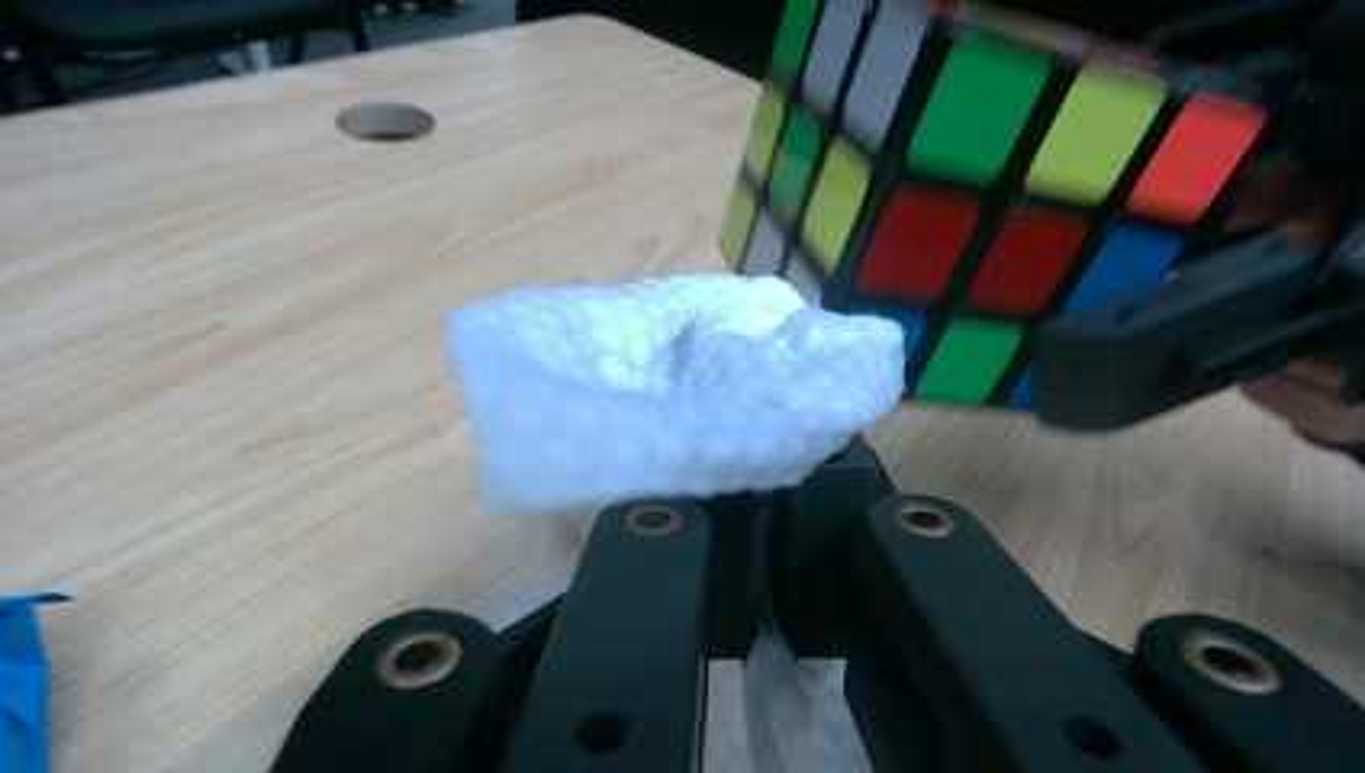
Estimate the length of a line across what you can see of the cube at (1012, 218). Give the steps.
Real size ~ 7.5 cm
Opposite edges: (748, 142), (1175, 266)
Size in the image = sqrt((1175 - 748)**2 + (266 - 142)**2) = 445 px
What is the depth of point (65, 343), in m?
0.225
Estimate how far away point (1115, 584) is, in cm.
22.1
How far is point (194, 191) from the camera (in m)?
0.296
